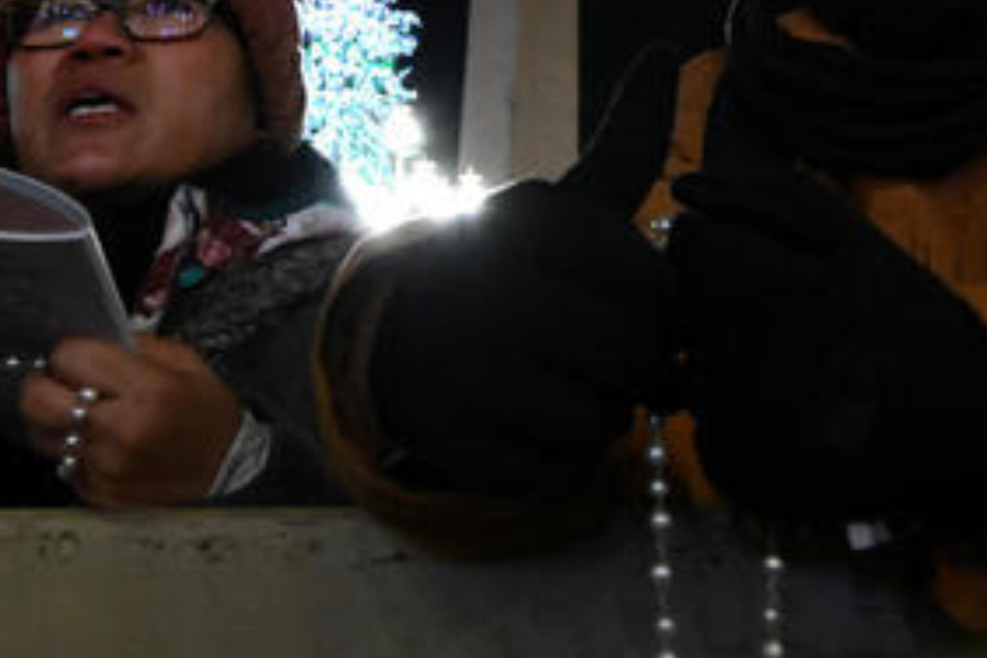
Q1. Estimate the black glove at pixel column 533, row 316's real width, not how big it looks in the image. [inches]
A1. 4.4 inches

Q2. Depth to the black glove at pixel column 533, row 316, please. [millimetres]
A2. 626 millimetres

